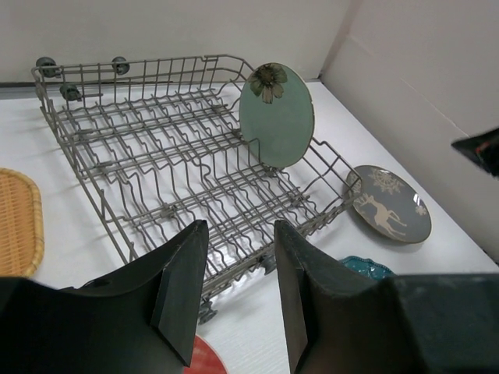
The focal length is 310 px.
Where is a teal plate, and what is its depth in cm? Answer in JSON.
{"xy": [276, 108], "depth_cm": 57.2}
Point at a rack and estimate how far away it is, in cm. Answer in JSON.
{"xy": [146, 130], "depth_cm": 59.3}
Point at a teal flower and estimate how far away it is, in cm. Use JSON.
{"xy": [267, 78], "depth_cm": 57.2}
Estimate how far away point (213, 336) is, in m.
0.40
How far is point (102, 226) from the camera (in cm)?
44.8
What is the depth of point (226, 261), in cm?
47.4
